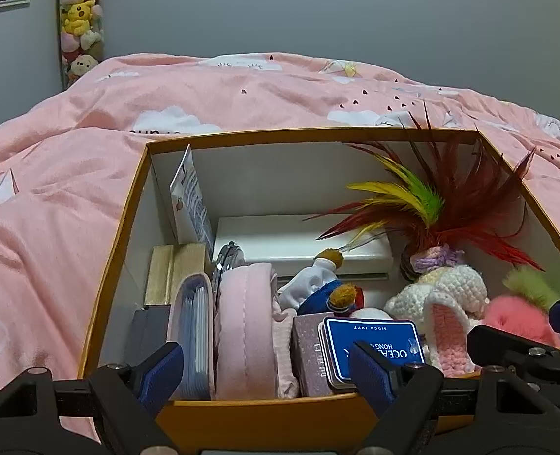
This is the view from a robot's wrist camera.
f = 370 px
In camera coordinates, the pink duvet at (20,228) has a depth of 21 cm.
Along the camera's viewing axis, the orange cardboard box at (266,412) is 13 cm out.
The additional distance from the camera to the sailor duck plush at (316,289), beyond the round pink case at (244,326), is 9 cm.
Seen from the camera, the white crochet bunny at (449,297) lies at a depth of 20 cm.
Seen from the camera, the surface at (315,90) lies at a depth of 67 cm.
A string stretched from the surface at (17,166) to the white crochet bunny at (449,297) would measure 49 cm.
